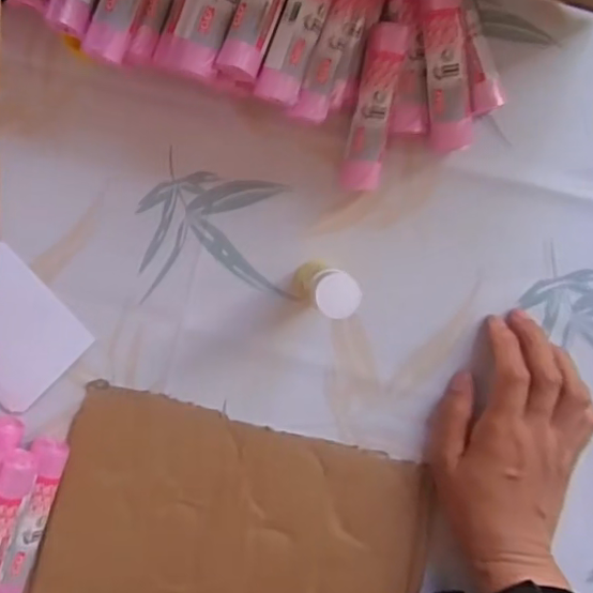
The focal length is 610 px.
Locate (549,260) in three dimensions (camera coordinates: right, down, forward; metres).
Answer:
(0.187, -0.033, 0.507)

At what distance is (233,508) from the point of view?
0.50 metres

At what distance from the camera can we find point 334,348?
50.2 centimetres

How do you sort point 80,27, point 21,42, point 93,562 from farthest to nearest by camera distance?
point 93,562
point 21,42
point 80,27

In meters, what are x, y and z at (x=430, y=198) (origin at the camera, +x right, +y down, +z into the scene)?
(0.103, -0.080, 0.497)

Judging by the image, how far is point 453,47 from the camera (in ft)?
1.43

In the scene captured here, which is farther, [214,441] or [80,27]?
[214,441]

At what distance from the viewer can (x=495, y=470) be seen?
48.0 cm

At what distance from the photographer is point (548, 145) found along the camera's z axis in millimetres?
496

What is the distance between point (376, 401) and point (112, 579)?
0.781 feet

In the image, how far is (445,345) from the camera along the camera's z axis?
51.2 centimetres

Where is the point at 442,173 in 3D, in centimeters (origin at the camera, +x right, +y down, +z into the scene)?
(11.1, -9.8, 49.1)

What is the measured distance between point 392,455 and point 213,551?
15.2cm

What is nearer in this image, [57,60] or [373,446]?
[57,60]

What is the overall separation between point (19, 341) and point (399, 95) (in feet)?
1.14

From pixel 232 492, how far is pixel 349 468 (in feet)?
0.29

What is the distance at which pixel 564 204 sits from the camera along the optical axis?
0.50 meters

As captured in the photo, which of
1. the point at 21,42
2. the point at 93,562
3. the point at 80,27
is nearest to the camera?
the point at 80,27

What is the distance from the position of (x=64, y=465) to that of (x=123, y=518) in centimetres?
6.0

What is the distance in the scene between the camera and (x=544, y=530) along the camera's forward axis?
49.7cm

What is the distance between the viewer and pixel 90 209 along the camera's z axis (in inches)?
18.42

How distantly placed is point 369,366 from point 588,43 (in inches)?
11.84
